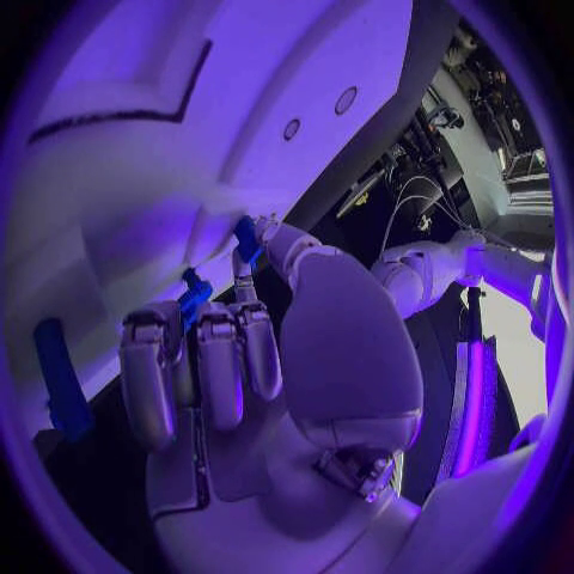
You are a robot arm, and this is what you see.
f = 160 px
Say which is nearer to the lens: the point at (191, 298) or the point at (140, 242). The point at (140, 242) is in front.
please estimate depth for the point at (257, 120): That's 6.2 cm.
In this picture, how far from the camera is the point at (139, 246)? Maybe 6.5 cm.
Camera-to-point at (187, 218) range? Approximately 8.4 cm.
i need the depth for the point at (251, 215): Close to 14.4 cm.
